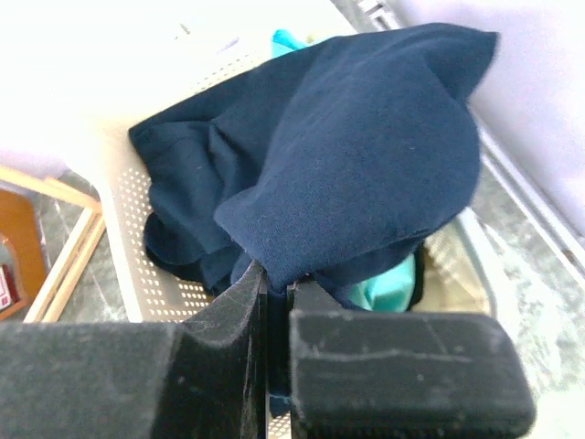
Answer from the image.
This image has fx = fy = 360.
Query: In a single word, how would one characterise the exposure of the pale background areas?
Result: Overexposed
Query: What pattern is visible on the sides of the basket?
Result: The sides of the basket are covered with rows of small holes.
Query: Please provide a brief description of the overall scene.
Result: A dark gripper holds a piece of navy fabric above a pale, perforated basket, with some turquoise material visible beneath it. The basket stands on a speckled grey floor. Wooden bars and an orange-brown object appear at the left edge.
Query: Give the depth of the point at (389, 287) relative to the camera. [centimeters] A rough figure will do.
Result: around 32 cm
